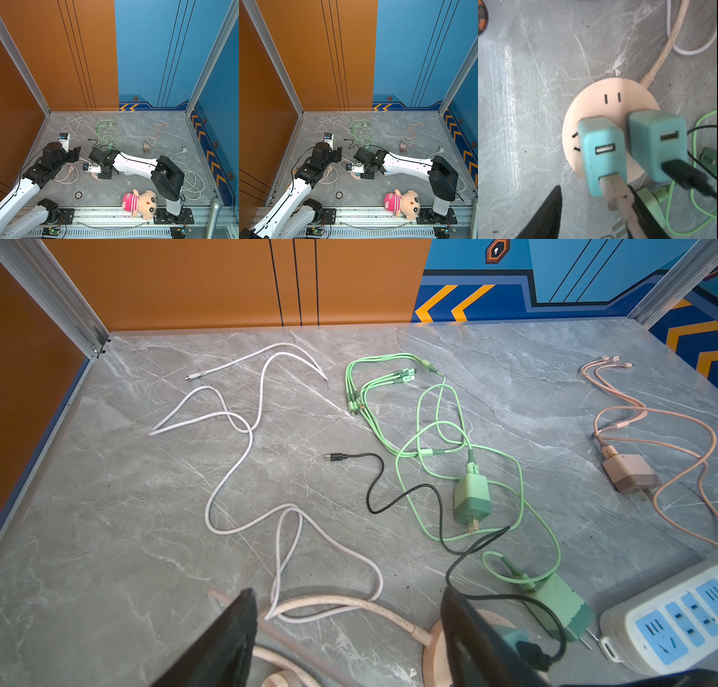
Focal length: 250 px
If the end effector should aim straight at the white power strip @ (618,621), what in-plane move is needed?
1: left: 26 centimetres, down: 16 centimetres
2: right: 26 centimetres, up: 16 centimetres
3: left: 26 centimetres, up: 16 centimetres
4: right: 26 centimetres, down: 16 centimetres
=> 4: right: 26 centimetres, down: 16 centimetres
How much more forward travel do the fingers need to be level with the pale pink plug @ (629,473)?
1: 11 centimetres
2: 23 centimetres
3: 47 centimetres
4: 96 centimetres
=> 2: 23 centimetres
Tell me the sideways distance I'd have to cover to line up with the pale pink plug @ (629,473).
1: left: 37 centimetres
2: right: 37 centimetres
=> 2: right: 37 centimetres
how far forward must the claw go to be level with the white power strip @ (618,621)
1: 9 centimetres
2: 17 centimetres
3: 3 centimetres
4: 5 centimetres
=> 1: 9 centimetres
